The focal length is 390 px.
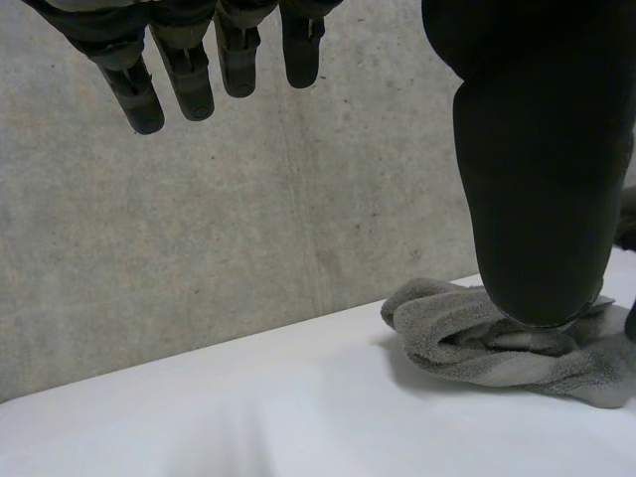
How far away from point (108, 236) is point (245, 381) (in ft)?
1.051

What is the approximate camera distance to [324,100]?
0.690m

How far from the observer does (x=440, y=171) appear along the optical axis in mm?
773

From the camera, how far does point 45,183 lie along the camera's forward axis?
1.927 feet

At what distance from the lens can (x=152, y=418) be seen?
1.600 feet

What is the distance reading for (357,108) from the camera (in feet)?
2.326

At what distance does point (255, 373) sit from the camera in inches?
22.22

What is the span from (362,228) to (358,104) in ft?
0.742

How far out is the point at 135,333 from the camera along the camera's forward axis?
25.69 inches

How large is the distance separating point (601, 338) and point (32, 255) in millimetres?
774

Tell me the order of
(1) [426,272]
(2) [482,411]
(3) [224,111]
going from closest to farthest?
(2) [482,411]
(3) [224,111]
(1) [426,272]

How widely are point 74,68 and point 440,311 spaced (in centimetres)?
62.3

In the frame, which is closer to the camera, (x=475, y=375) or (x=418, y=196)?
(x=475, y=375)

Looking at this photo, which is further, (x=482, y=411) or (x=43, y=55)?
(x=43, y=55)

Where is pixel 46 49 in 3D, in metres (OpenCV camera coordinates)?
(-0.399, -0.282, 0.566)

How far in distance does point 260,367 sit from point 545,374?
37.1cm

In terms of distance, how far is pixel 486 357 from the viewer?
0.414 meters

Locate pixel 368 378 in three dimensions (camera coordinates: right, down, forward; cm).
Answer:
(6.3, 17.4, 49.5)

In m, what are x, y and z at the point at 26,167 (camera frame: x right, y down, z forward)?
(-0.438, -0.111, 0.578)

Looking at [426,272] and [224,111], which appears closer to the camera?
[224,111]

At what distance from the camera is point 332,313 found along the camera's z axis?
2.445ft

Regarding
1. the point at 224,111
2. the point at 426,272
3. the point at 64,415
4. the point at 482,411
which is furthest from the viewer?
the point at 426,272

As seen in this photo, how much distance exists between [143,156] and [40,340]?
335 millimetres
